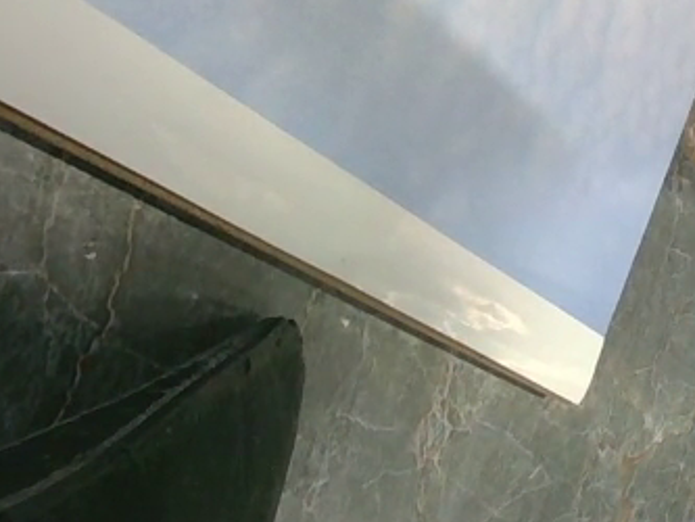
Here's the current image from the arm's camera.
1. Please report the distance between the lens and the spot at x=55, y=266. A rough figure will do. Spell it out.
Fourteen centimetres
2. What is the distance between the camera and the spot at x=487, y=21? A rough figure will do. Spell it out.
Seventeen centimetres
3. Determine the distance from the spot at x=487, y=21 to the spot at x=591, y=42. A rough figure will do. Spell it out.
Three centimetres
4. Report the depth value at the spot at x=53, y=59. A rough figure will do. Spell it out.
Thirteen centimetres
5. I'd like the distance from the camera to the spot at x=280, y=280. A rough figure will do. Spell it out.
Sixteen centimetres
